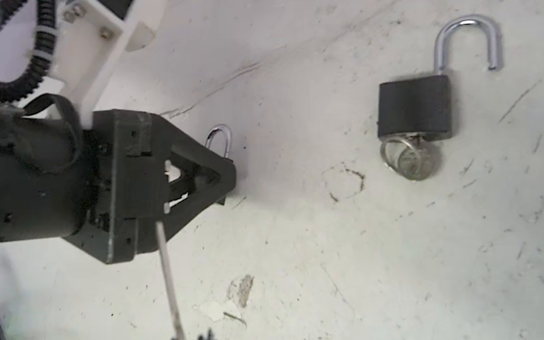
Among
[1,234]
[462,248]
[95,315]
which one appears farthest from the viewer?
[95,315]

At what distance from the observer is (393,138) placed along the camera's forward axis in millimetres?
230

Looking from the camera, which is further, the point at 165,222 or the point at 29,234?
the point at 165,222

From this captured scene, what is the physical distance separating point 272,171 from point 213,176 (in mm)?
39

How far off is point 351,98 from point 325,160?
3.7cm

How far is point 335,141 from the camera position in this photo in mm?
257

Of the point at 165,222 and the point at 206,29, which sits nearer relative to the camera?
the point at 165,222

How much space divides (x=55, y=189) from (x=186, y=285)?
13.8 centimetres

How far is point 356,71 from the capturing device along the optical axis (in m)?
0.261

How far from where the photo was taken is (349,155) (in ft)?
0.822

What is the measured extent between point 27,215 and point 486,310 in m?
0.195

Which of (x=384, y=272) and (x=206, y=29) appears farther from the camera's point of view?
(x=206, y=29)

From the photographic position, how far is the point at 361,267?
233mm

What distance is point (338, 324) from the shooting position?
0.765 ft

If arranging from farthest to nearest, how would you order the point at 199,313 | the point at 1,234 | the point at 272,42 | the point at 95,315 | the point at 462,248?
1. the point at 95,315
2. the point at 272,42
3. the point at 199,313
4. the point at 462,248
5. the point at 1,234

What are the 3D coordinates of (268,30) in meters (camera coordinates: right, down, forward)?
(-0.004, -0.097, 0.310)

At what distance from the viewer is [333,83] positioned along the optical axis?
0.267 metres

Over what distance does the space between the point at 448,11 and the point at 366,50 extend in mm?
44

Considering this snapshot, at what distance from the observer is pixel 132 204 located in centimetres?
19.6

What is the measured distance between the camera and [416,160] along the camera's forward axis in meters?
0.224

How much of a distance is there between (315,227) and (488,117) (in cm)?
9.7

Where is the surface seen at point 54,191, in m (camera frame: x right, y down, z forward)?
(-0.099, 0.009, 0.180)

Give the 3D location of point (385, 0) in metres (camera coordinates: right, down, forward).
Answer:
(0.064, -0.095, 0.260)
